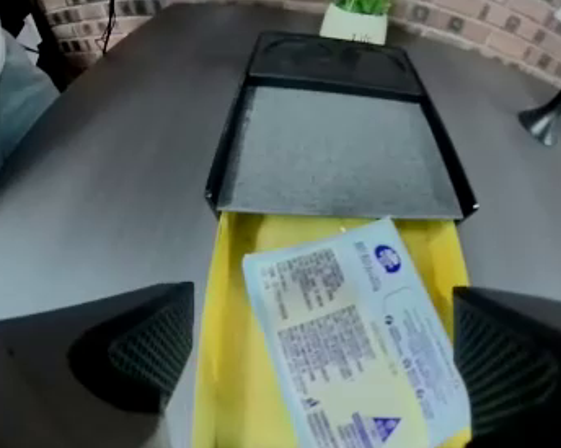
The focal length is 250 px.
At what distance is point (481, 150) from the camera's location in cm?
27.9

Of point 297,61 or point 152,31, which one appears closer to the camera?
point 297,61

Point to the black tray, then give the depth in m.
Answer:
(340, 152), 0.194 m

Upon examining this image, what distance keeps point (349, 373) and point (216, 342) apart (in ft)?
0.366

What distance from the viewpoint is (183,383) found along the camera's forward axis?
0.604ft

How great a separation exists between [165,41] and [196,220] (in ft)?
1.378

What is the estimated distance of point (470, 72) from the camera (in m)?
0.378

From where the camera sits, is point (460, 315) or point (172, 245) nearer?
point (460, 315)

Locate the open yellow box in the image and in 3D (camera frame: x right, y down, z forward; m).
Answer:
(229,386), at (-0.040, 0.123, 0.176)

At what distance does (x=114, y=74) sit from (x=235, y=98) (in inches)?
13.10

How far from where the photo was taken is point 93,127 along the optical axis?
11.63 inches

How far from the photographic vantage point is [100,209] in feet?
0.802

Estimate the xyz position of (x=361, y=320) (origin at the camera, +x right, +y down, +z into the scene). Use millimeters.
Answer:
(39, 50, 119)

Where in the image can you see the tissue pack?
(359, 355)

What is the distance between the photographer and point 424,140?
0.200 m

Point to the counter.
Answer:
(88,199)

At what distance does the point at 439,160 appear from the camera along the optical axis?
0.190m

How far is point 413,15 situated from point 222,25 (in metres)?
0.466

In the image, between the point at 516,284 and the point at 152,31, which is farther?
the point at 152,31

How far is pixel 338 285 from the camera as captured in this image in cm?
12.7

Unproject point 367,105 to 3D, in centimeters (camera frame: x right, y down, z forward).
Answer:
(8.8, -12.1, 22.0)
